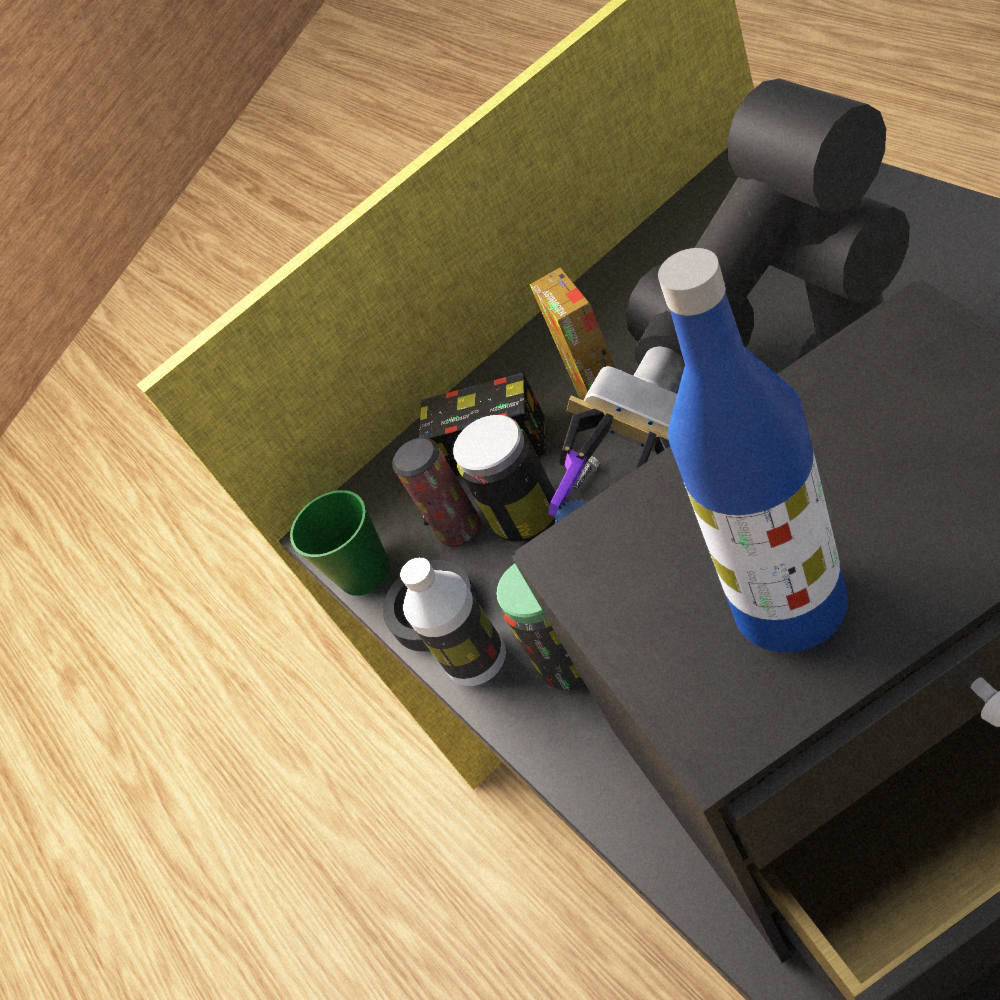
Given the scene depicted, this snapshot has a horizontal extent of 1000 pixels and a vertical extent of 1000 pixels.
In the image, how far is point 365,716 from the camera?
6.843 ft

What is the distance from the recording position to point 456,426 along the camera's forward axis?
52.30 inches

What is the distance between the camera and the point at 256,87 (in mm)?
3800

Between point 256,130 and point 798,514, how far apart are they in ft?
10.882

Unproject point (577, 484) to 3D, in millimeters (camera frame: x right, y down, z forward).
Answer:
(86, -17, 1299)

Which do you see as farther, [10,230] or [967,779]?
[10,230]

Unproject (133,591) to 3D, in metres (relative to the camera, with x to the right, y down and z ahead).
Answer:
(-0.784, 0.196, 2.508)

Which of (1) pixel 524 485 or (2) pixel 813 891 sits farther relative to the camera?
(1) pixel 524 485

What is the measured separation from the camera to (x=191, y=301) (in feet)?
10.338

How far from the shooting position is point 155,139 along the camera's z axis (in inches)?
135.61

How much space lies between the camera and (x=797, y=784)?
0.731 meters

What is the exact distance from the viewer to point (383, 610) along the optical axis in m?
1.267

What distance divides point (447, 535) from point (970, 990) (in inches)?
26.74

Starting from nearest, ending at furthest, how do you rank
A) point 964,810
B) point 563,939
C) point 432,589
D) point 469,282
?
point 964,810, point 432,589, point 469,282, point 563,939

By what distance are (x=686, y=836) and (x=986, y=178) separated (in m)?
1.856

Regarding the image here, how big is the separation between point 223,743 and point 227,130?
88.91 inches

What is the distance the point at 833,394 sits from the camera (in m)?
0.891
